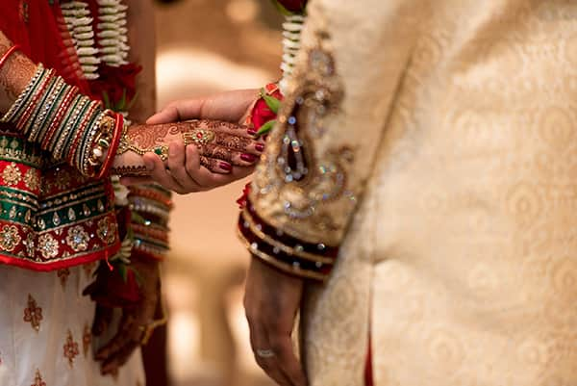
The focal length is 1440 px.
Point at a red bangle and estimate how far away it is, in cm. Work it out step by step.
Location: (112, 146)
Edge pixels: (102, 177), (122, 115)
Size in the image = √((122 - 102)² + (177 - 115)²) = 65 px
True size ≈ 7.0 cm
Distance from the camera = focal length · true size / size in the image = 1440 · 7.0 / 65 = 155.1 cm
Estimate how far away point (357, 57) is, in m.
1.30
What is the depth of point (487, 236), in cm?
133.6
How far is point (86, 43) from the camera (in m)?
1.69
